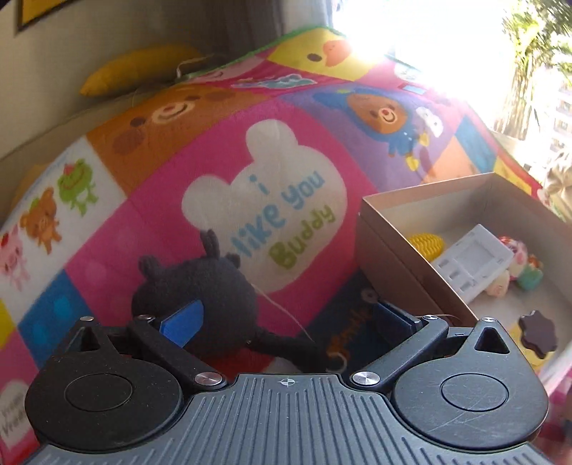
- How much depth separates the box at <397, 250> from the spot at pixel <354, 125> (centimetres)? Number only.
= 10.3
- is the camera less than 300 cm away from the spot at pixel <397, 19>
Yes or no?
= Yes.
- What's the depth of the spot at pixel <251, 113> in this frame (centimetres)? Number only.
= 25.7
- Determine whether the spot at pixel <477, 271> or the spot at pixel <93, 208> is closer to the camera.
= spot at pixel <477, 271>
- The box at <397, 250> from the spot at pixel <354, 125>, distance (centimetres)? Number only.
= 16.8
